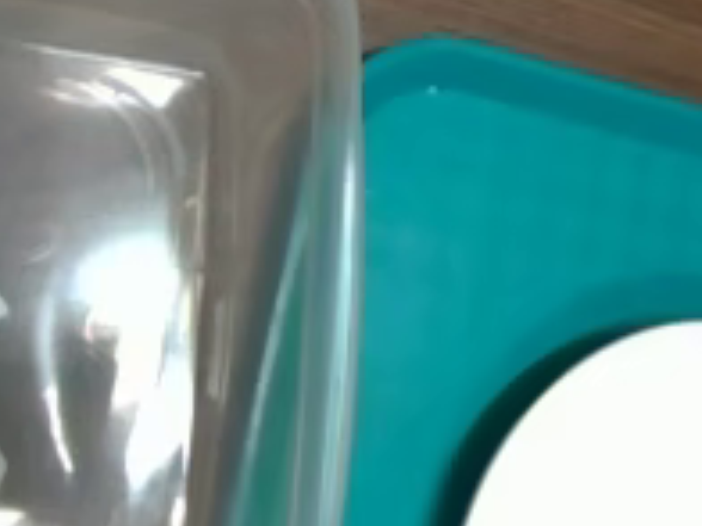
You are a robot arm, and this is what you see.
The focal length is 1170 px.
Q1. Which has the larger distance to the camera, the surface at column 69, row 302 or the surface at column 599, row 313?
A1. the surface at column 599, row 313

Q2. Looking at this photo, what's the depth of the surface at column 402, row 127? No need to be exact.
A2. 380 millimetres

Q3. Quick one: depth of the surface at column 66, row 26? No need to be exact.
A3. 344 millimetres

Q4. Depth reading at the surface at column 413, row 84? No need to be exact.
A4. 379 millimetres

